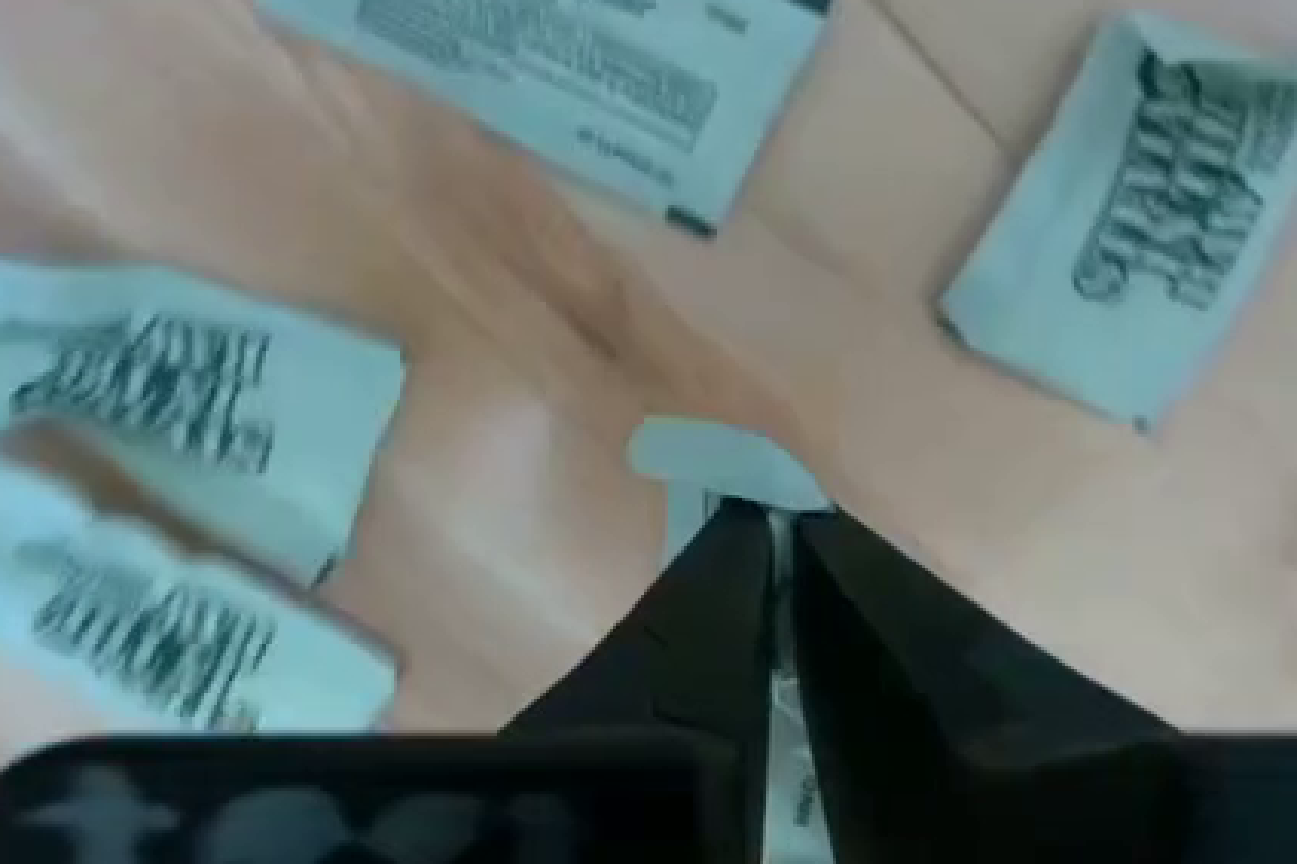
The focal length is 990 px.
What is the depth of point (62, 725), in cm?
14.0
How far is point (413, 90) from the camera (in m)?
0.122
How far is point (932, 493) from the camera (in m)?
0.135
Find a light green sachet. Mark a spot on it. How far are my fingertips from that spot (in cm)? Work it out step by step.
Where the fingertips would meet: pixel (791, 546), depth ≈ 11.0 cm
Light green sachet: pixel (1097, 297), depth ≈ 12.6 cm
Forward = object depth − fingertip depth = 12.6 − 11.0 = 1.6 cm
Right of the fingertips ≈ 4.1 cm
Down from the fingertips ≈ -2.9 cm
Distance = √(forward² + right² + down²) = √(1.6² + 4.1² + (-2.9)²) = 5.3 cm
